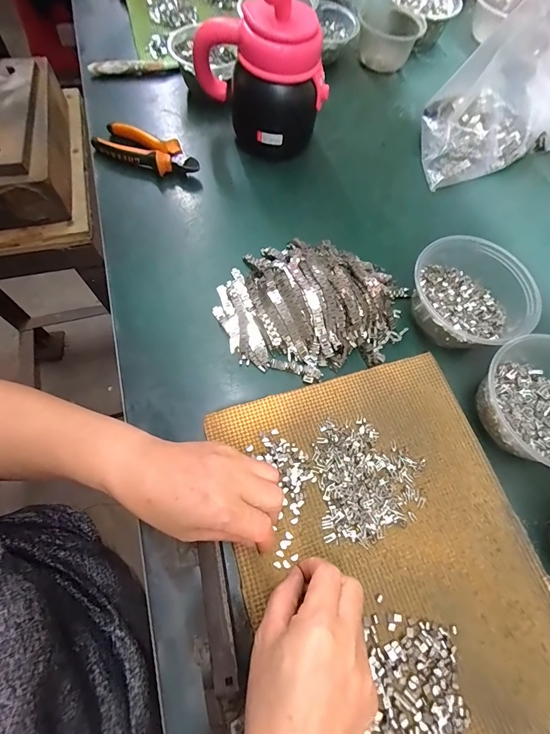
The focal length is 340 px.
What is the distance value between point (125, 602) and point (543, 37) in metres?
0.800

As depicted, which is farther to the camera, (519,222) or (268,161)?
(519,222)

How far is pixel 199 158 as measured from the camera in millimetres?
485

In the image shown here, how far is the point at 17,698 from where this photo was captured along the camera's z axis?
0.189 m

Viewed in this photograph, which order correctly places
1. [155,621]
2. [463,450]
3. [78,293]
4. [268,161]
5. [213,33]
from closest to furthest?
[155,621]
[463,450]
[213,33]
[268,161]
[78,293]

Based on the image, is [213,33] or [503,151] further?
[503,151]

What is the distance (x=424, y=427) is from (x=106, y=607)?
0.362 metres

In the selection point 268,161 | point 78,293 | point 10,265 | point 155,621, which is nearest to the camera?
point 155,621

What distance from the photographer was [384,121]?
1.823ft

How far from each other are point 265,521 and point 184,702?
15.0 centimetres

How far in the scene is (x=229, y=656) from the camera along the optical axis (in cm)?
25.0

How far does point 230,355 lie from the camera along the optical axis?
37.0 cm

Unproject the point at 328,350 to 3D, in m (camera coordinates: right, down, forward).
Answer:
(0.058, -0.018, 0.372)

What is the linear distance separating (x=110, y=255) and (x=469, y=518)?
0.488 metres

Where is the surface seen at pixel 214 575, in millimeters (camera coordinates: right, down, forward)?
(-49, 170, 276)

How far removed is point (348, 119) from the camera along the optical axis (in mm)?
545

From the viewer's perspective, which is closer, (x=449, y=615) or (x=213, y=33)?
(x=449, y=615)

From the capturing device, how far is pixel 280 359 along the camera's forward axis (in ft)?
1.242

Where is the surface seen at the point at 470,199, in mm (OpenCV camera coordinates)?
(302, -258, 524)

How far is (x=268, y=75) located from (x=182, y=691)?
2.039 feet

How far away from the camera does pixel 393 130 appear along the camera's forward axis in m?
0.548

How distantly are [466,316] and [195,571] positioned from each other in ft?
1.302

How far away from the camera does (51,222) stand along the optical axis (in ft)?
1.395
